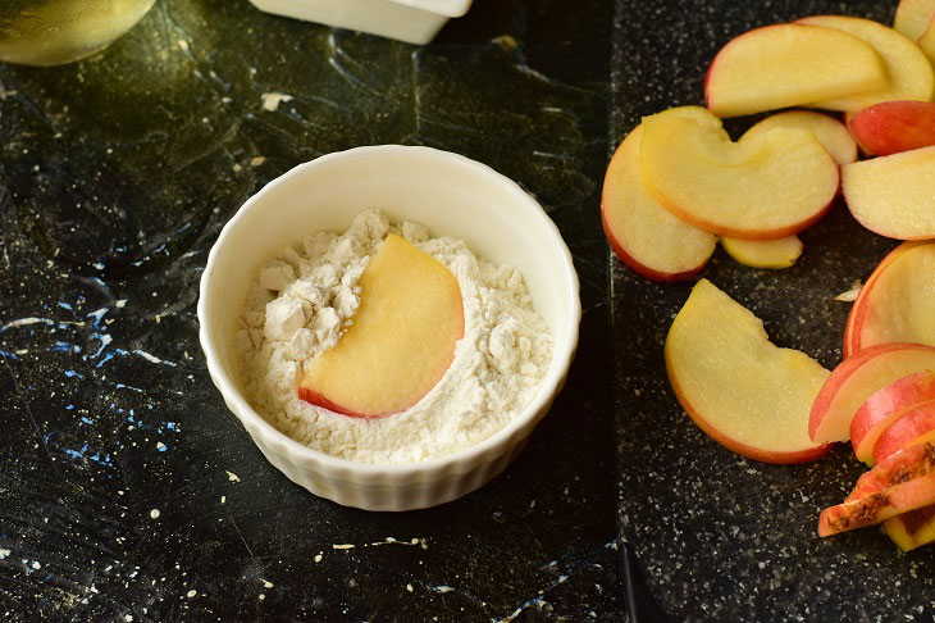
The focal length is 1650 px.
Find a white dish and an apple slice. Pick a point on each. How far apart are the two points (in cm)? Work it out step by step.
White dish: at (445, 214), depth ~ 53.6 cm
Apple slice: at (735, 176), depth ~ 55.0 cm
Difference in the image plane ~ 9.8 cm
Depth difference = 55.0 - 53.6 = 1.4 cm
Total distance = sqrt(difference in the image plane**2 + depth difference**2) = sqrt(9.8**2 + 1.4**2) = 9.9 cm
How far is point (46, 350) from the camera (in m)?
0.540
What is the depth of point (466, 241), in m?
0.539
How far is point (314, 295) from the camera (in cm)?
50.4
